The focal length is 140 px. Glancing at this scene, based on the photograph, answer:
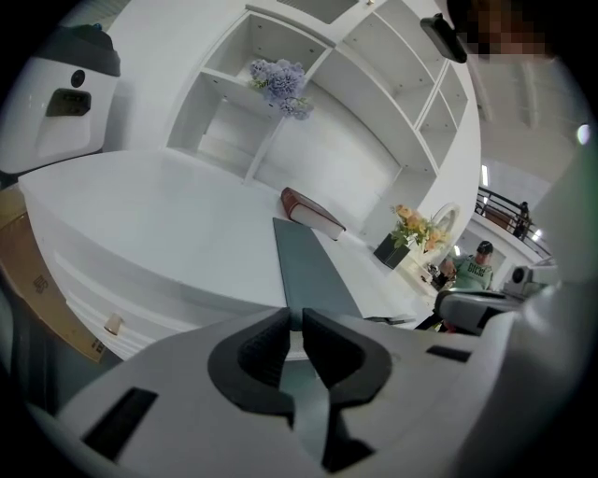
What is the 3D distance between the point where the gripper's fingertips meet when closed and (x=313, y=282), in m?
0.05

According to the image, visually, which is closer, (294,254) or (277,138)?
(294,254)

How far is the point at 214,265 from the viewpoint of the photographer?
10.9cm

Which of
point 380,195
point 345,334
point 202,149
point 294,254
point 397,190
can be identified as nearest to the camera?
point 345,334

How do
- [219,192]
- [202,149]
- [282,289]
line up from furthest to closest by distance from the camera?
[202,149]
[219,192]
[282,289]

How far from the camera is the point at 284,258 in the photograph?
6.74 inches

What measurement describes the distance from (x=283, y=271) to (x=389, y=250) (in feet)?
1.87

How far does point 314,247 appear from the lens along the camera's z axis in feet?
0.79

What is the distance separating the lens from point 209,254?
0.12 m

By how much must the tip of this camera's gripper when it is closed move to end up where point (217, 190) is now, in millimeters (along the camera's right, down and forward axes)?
(-165, -149, 136)

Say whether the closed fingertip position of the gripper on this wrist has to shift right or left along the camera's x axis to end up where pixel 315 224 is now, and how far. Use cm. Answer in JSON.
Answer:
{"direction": "right", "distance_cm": 3.6}

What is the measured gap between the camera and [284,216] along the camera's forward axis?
0.33m

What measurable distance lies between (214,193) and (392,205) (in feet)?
2.80

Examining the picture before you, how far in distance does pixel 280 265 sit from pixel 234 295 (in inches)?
2.67

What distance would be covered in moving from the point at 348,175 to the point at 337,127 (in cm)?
25.0

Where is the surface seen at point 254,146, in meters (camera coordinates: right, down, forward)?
(-0.184, -0.403, 0.526)

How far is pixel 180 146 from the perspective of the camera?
1.108ft

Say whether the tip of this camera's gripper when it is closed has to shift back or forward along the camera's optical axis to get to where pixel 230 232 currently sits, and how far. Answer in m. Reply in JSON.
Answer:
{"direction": "forward", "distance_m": 0.051}

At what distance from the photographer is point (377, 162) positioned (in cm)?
67.3

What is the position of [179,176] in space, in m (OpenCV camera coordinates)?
(-0.222, -0.119, 0.207)

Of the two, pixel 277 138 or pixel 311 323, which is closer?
pixel 311 323

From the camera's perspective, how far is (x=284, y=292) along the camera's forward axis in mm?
134

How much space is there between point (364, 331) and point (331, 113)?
777mm

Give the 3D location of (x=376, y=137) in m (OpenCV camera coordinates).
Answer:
(0.414, -0.542, 0.594)

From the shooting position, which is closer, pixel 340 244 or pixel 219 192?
pixel 219 192

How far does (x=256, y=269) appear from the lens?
5.29 inches

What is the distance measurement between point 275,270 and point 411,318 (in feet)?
0.95
